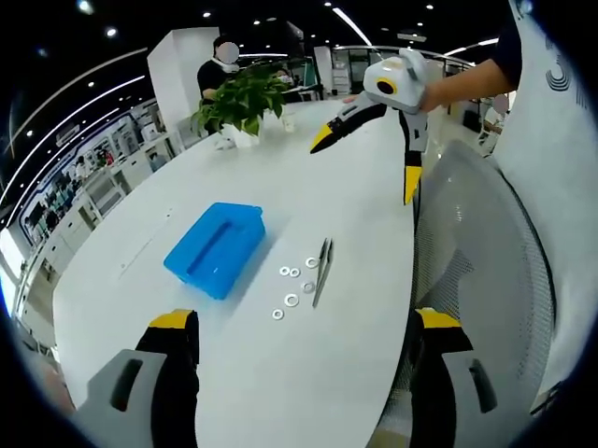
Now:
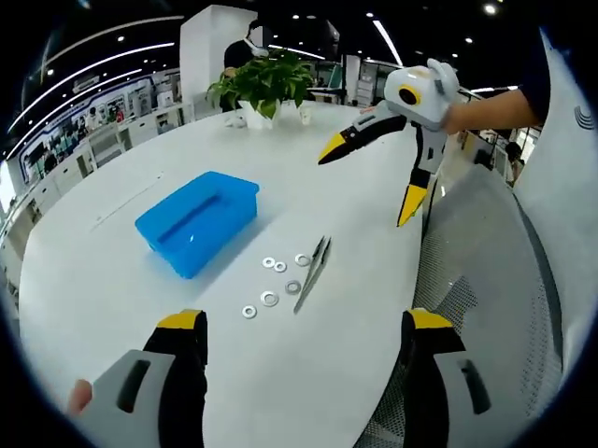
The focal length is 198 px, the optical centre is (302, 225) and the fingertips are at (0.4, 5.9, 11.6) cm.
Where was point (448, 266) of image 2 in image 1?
[444, 239]
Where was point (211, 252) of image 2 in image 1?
[235, 272]
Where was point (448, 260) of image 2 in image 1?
[442, 233]
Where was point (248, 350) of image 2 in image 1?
[281, 345]
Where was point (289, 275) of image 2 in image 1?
[303, 278]
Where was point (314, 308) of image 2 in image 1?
[330, 302]
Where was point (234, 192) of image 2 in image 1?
[241, 218]
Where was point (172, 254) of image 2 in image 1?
[203, 282]
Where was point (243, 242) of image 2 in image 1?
[259, 258]
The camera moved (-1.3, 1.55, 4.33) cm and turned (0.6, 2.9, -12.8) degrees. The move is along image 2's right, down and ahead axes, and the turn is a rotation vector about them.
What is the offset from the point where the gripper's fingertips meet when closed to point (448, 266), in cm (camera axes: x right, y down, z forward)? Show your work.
Same point in image 1: (444, 239)
Lens distortion: too large to triangulate
Depth: about 23.7 cm
Right of the camera: about 22.6 cm
Down from the camera: about 6.3 cm
From the fingertips = (right, down, depth) - fingertips = (22.6, 6.3, 23.7) - (0.4, 5.9, 11.6) = (22.2, 0.4, 12.1) cm
Is that point where the fingertips would close? no
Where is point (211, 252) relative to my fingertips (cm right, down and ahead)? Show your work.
Same point in image 1: (235, 272)
Lens distortion: small
Corrected for the turn = (235, 272) rotated by (-0.6, -2.9, 12.8) degrees = (214, 258)
Parallax in y = 258 - 252 = 6 px, too small to triangulate
Depth: about 23.6 cm
Right of the camera: about -11.8 cm
Down from the camera: about 3.5 cm
From the fingertips = (right, down, depth) - fingertips = (-11.8, 3.5, 23.6) - (0.4, 5.9, 11.6) = (-12.2, -2.4, 12.0) cm
Is that point where the fingertips would close? no
